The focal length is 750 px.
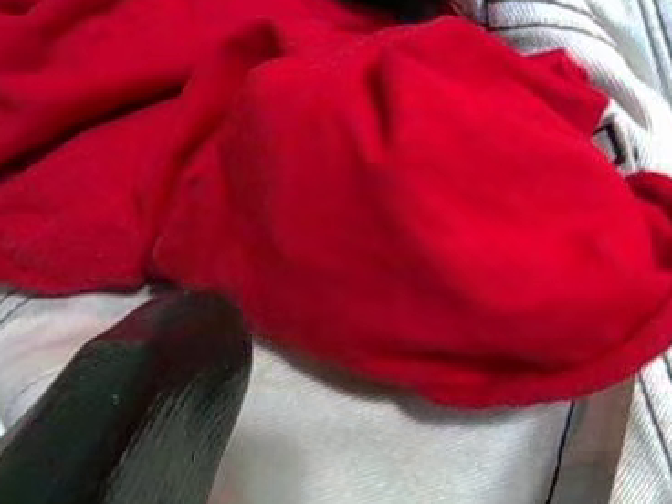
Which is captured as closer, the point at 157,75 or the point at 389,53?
the point at 389,53

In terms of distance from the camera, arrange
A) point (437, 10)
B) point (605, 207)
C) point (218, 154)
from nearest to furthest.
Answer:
1. point (605, 207)
2. point (218, 154)
3. point (437, 10)

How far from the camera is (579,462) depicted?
0.428 feet

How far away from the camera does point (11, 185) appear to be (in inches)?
6.39

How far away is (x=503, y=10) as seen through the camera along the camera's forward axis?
14.9cm

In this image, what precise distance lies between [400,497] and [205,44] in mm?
101

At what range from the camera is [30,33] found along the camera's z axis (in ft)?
0.513

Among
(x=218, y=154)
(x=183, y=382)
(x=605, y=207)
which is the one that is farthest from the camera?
(x=218, y=154)

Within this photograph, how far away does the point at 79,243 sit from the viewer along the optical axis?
15.7 cm

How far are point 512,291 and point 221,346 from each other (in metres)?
0.042

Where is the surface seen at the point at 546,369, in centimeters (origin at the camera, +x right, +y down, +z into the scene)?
(3.3, 1.9, 11.4)

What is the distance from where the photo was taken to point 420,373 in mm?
121

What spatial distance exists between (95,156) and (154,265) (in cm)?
2.6

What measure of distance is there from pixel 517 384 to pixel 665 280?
0.028 m

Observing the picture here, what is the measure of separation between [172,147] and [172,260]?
23 mm

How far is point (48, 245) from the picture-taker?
0.519 ft

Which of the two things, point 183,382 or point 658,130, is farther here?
point 658,130

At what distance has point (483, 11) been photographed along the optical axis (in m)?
0.154

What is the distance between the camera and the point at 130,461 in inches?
2.64

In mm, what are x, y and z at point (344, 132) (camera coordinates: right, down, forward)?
(1, -18, 113)

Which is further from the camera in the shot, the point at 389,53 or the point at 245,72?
the point at 245,72

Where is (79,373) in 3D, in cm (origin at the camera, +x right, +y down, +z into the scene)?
(-2.5, 1.2, 7.8)
